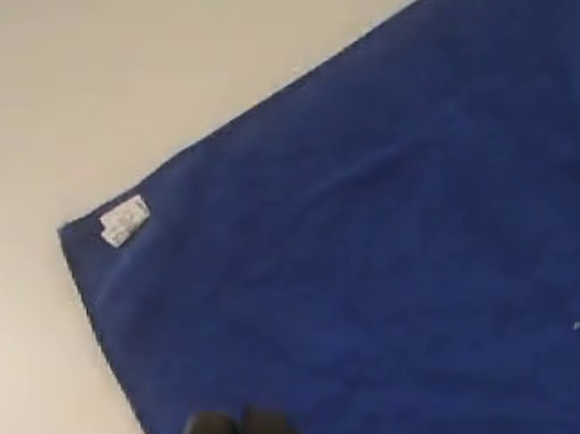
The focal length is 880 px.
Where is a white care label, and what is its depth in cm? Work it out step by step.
Position in the image: (126, 217)
Opposite edges: (103, 238), (143, 199)
Apparent size = sqrt((143 - 103)**2 + (238 - 199)**2) = 56 px
True size ~ 3.3 cm
Distance from the camera = focal length * true size / apparent size = 880 * 3.3 / 56 = 51.9 cm
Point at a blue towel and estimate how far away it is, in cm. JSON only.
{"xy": [499, 249], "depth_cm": 44.7}
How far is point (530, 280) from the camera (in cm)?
43.7
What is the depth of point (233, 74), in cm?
53.0
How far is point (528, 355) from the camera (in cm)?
42.7
